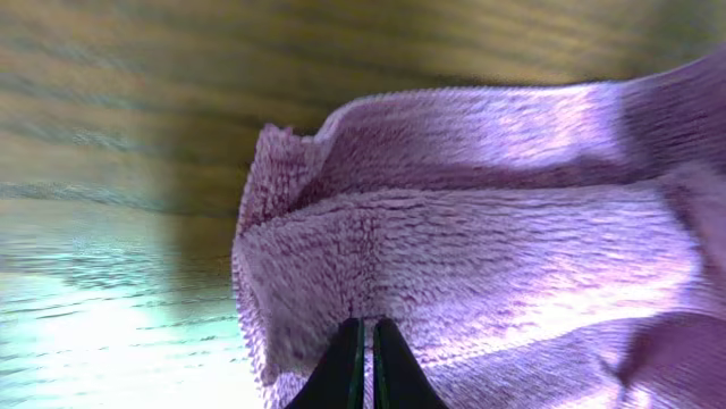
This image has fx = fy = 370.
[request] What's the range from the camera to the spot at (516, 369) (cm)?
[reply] The spot at (516, 369) sits about 14.1 cm away.
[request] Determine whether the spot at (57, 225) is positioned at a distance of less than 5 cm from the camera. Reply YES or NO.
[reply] NO
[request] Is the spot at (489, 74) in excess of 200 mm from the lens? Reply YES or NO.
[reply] NO
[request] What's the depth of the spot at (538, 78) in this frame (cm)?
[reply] Looks like 13.5 cm.
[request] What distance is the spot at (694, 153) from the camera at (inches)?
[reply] Maybe 5.9 in.
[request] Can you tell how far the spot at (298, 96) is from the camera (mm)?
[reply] Depth: 106 mm.
